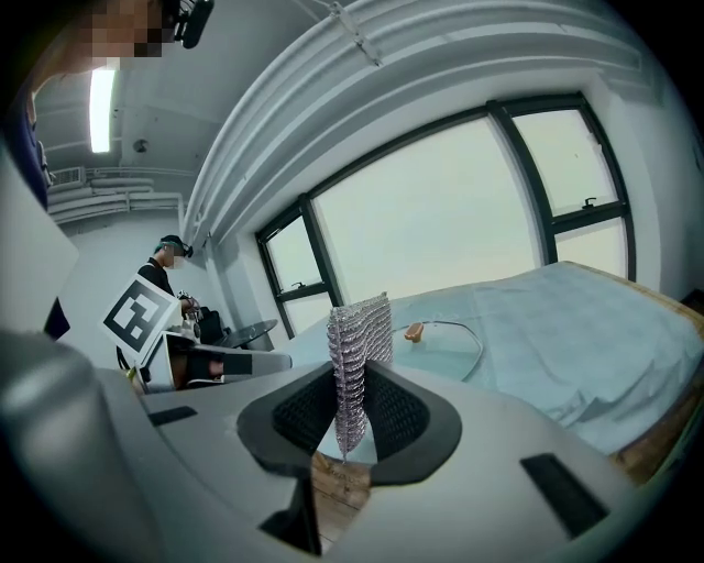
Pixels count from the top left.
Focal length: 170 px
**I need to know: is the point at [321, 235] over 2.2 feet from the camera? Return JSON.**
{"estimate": true}

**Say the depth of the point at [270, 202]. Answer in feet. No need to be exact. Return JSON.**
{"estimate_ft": 5}

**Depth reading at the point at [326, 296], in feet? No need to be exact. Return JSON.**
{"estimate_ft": 6}

